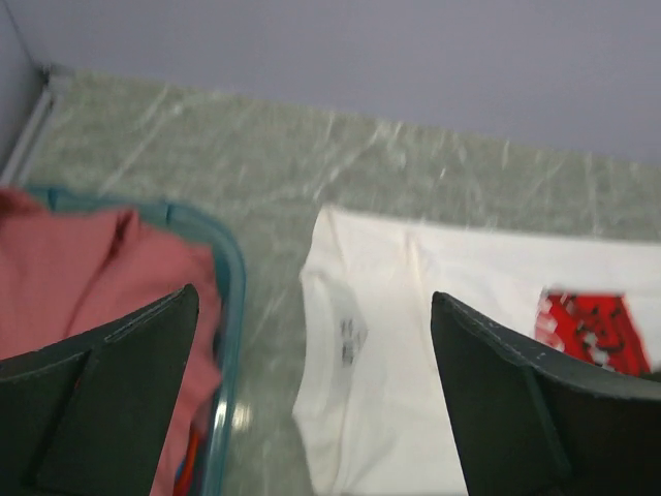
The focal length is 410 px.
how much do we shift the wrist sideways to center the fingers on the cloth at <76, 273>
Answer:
Left: 17.8 centimetres.
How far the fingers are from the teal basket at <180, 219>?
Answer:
25.0 centimetres.
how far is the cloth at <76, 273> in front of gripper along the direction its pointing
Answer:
8.9 centimetres.
